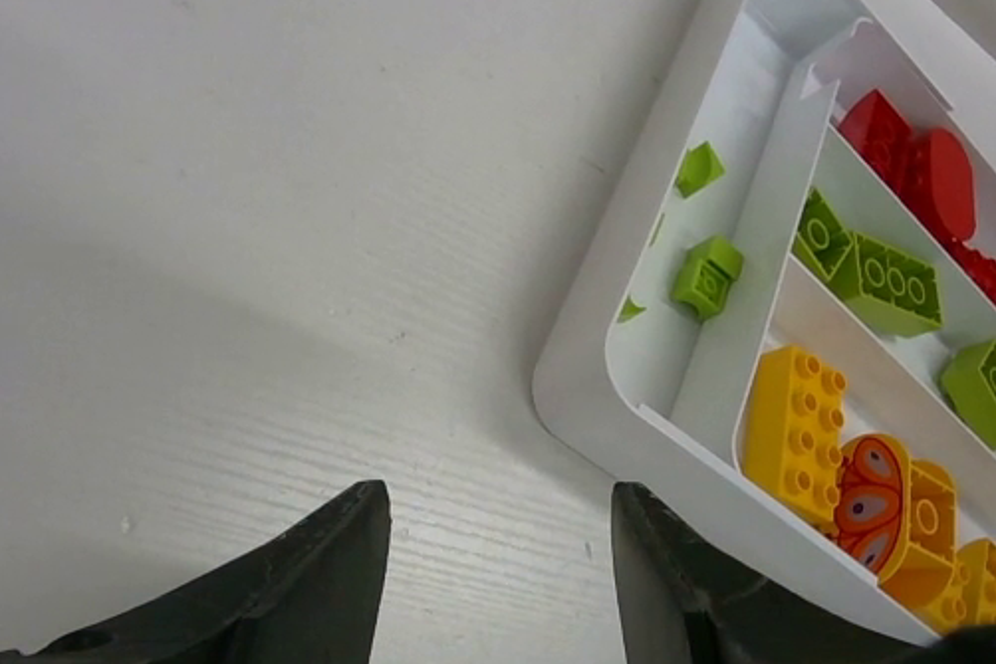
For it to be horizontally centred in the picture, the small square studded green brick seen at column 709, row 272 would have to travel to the left.
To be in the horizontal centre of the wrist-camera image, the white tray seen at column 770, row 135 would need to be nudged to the left.
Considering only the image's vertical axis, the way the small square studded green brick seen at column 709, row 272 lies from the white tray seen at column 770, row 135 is down.
